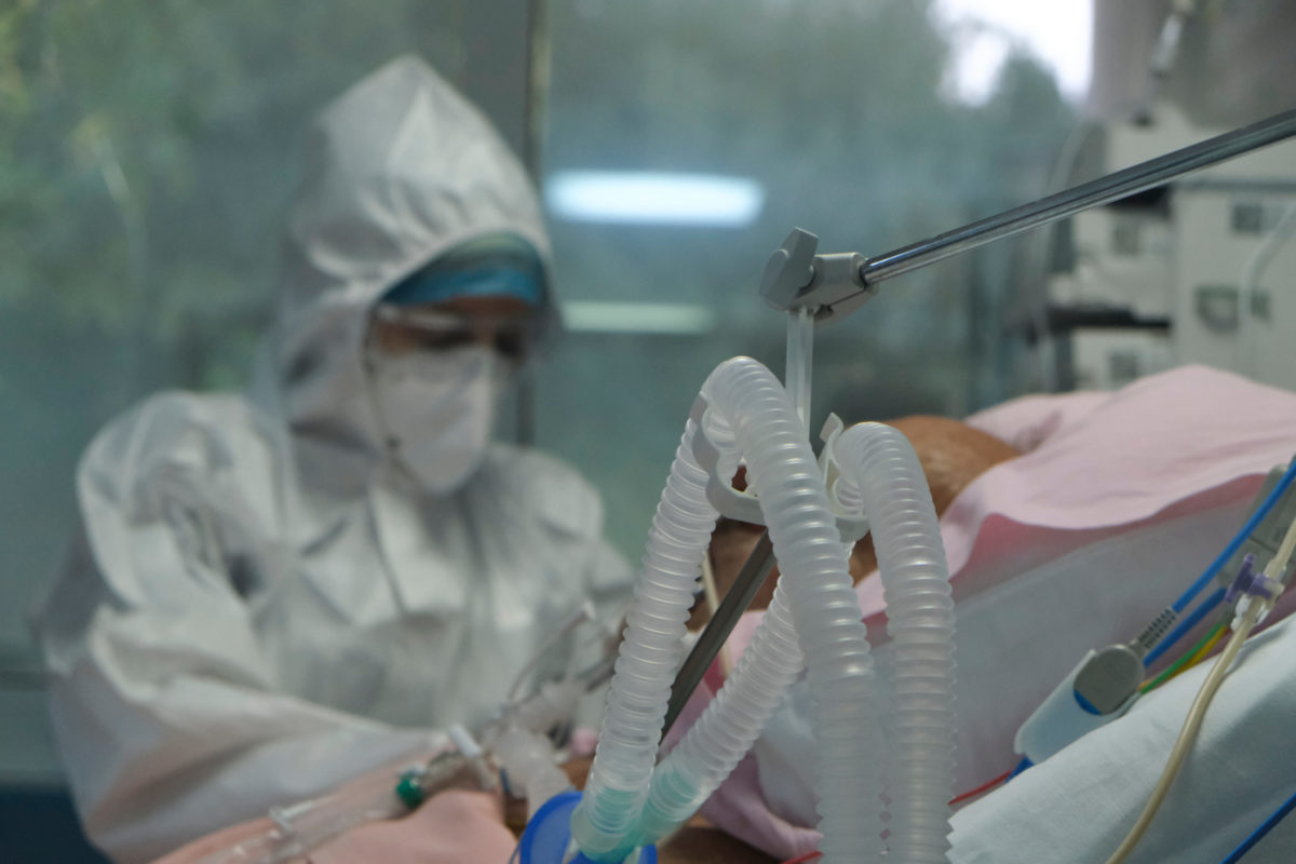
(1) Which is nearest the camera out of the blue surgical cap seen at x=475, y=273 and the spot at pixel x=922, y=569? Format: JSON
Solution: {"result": "spot at pixel x=922, y=569"}
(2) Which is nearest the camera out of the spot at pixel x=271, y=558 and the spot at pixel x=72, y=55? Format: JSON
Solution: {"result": "spot at pixel x=271, y=558"}
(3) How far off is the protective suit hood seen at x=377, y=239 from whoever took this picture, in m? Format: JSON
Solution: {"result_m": 1.29}
